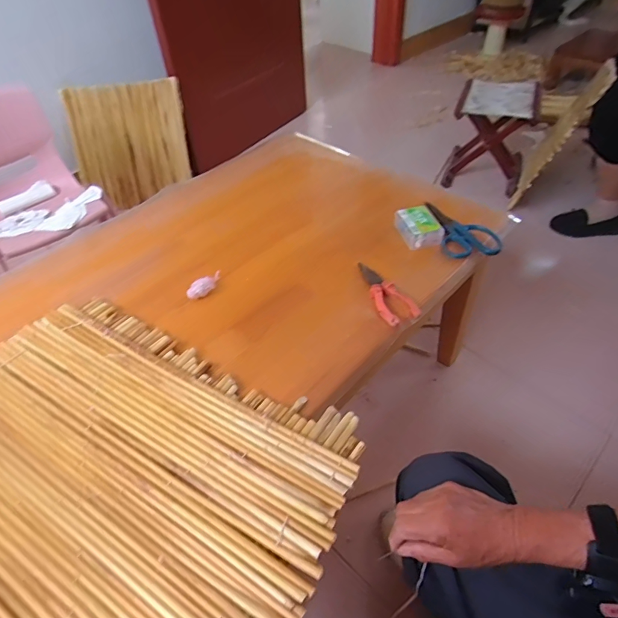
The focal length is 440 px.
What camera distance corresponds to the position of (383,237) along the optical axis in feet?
2.56

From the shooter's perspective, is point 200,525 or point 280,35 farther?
point 280,35

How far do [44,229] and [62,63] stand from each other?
2.382ft

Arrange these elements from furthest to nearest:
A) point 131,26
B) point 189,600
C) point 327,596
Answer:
point 131,26 → point 327,596 → point 189,600

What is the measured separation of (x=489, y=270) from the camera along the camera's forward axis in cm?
107.7

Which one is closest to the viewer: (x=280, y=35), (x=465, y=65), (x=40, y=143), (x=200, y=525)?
(x=200, y=525)

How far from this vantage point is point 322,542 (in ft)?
1.40

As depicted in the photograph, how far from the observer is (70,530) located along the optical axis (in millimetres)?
449

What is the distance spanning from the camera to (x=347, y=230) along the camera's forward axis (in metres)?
0.81

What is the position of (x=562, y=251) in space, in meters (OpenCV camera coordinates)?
(0.742, -0.168, 1.280)

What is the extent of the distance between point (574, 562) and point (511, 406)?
0.60 m

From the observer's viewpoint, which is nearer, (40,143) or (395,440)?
(395,440)

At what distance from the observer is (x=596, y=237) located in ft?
3.92

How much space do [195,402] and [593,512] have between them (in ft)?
1.41

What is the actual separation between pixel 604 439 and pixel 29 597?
96.0 cm

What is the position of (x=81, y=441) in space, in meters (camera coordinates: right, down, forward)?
(-0.269, 0.157, 0.516)

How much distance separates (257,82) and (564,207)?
138.7 cm

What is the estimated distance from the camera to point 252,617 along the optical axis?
385 mm

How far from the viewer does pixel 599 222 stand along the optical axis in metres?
1.18

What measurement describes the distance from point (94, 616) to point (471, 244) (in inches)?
26.96

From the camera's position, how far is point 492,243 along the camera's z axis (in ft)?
2.37

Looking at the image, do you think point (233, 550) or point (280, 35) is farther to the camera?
point (280, 35)

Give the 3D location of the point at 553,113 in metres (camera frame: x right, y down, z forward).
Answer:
(0.777, -0.622, 1.390)
